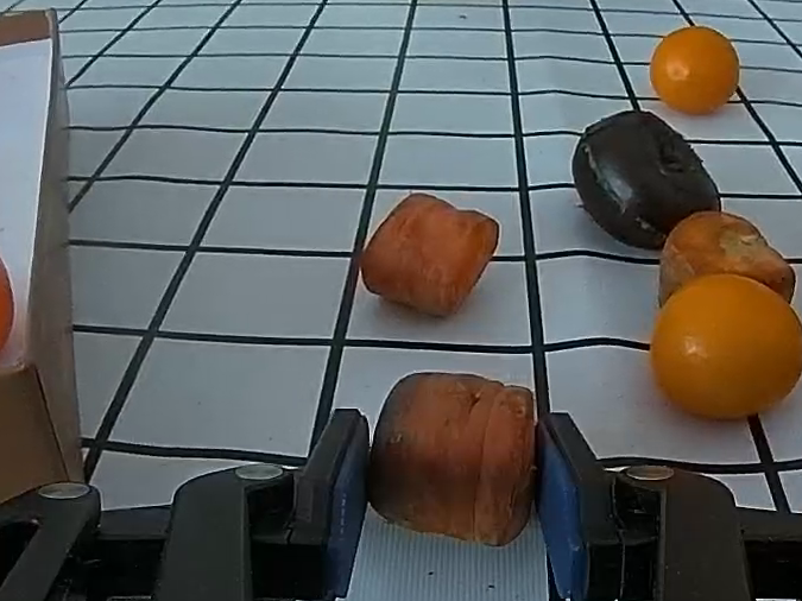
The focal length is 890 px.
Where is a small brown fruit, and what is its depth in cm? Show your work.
Pixel: (450, 466)
Opposite edges: (441, 533), (470, 375)
Size in the image = √((470 - 441)² + (533 - 375)²) = 161 px
Real size ≈ 2.6 cm
Depth = focal length · real size / size in the image = 890 · 2.6 / 161 = 14.4 cm
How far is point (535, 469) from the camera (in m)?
0.133
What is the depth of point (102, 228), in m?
0.254
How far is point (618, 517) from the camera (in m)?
0.102
